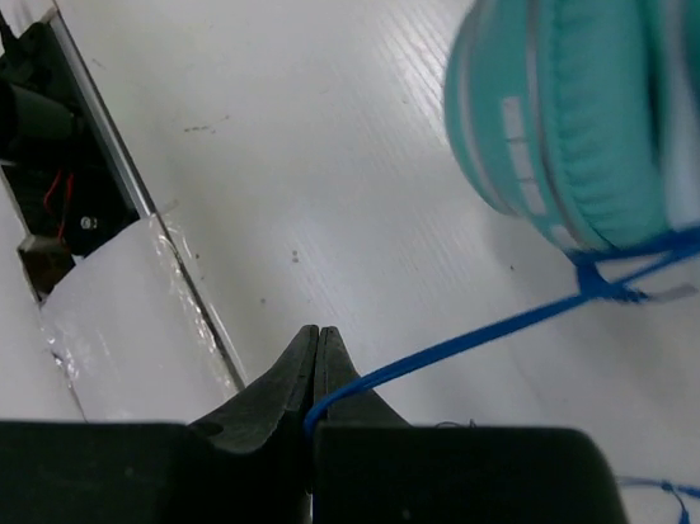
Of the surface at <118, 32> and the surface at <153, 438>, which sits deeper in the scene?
The surface at <118, 32>

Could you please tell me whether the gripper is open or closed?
The gripper appears to be closed, with its two fingertips together.

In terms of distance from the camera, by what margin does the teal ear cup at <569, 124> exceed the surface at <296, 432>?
0.037 meters

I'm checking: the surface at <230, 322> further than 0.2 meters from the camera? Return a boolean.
True

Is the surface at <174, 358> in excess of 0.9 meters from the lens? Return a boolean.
False

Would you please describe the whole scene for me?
The view looks down on a white surface with some small dark marks, with a dark gripper at the bottom edge. A padded teal item with a blue cord tied near it is on the right, and the cord runs down to the gripper. On the left is an open compartment with dark parts and red wires, next to a white panel edged with clear tape.

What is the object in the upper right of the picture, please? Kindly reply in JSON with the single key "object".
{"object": "teal padded headphones"}

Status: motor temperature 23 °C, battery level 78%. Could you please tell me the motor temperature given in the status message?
The motor temperature is 23 °C.

